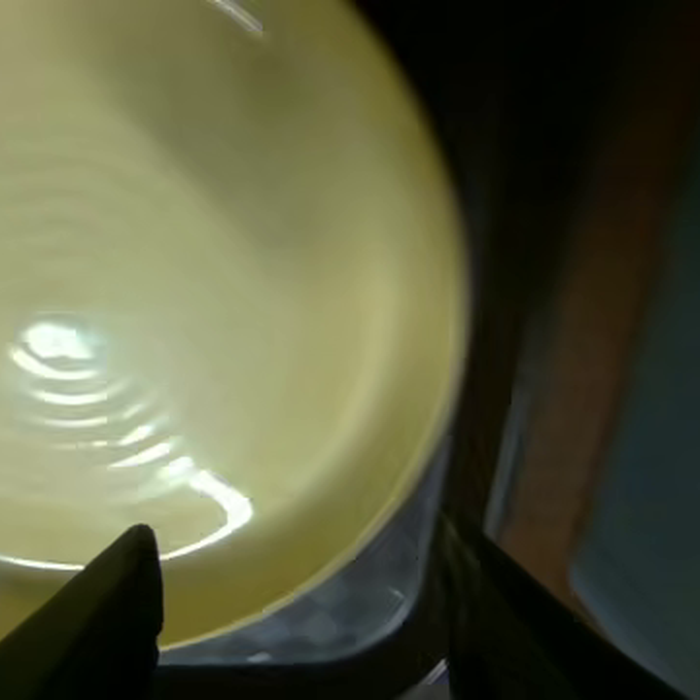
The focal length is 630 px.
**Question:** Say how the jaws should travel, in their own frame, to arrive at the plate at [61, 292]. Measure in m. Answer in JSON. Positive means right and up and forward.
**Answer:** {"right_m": -0.056, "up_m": 0.019, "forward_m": 0.074}

